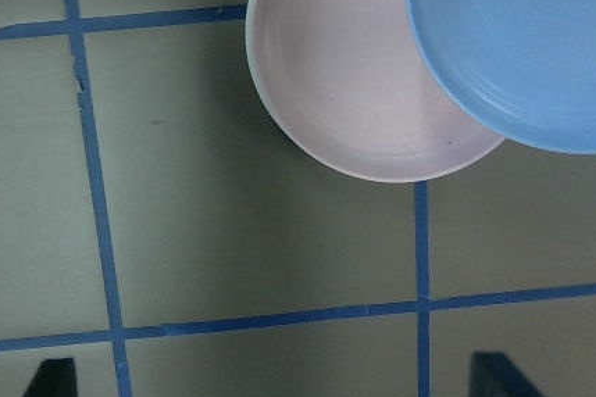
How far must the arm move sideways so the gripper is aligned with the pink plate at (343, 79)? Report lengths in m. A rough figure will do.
Right: 0.07 m.
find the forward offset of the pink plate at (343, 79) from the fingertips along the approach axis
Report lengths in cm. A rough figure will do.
Roughly 31 cm.
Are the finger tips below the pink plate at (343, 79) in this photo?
Yes.
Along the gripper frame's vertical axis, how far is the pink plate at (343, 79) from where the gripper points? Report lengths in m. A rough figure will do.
Up: 0.07 m.
